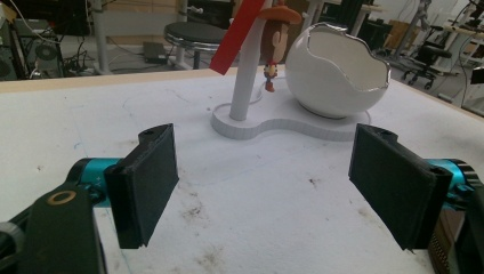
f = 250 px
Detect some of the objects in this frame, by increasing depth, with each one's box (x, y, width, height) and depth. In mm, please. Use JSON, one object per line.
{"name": "small hanging figurine", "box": [258, 0, 43, 92], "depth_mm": 215}
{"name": "red plastic strip", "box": [210, 0, 55, 75], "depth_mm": 219}
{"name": "white ceramic bowl", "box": [285, 23, 105, 96], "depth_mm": 276}
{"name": "white plastic stand", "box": [211, 19, 160, 123], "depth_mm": 283}
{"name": "black round stool", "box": [164, 22, 62, 48], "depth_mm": 1100}
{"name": "black office chair", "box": [164, 0, 69, 70], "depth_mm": 1121}
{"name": "white plastic stand", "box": [92, 0, 21, 75], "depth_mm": 1602}
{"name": "white plastic stand", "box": [168, 0, 25, 70], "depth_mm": 2100}
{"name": "black round stool", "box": [402, 45, 50, 45], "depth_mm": 3418}

